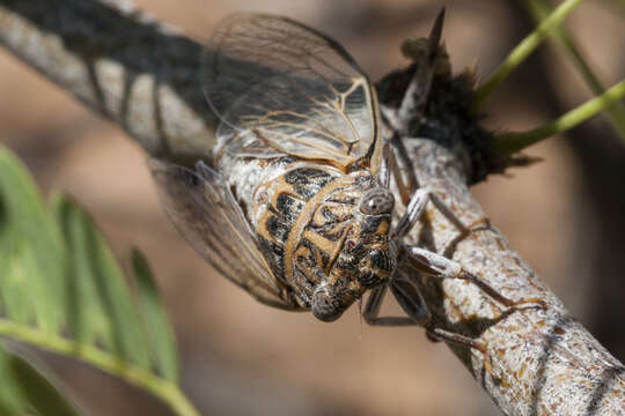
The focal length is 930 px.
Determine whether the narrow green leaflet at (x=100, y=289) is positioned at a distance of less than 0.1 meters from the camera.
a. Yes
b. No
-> a. Yes
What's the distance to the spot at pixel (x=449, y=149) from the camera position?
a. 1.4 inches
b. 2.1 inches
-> b. 2.1 inches
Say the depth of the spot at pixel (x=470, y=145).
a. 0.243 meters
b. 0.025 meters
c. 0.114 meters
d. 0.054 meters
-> d. 0.054 meters
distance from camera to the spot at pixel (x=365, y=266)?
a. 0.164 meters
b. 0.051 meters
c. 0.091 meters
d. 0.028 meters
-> b. 0.051 meters
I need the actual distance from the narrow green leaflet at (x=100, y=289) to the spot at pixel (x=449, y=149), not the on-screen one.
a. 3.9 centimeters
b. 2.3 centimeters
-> b. 2.3 centimeters
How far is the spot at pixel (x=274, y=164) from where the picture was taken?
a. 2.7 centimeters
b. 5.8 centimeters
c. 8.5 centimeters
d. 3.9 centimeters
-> b. 5.8 centimeters
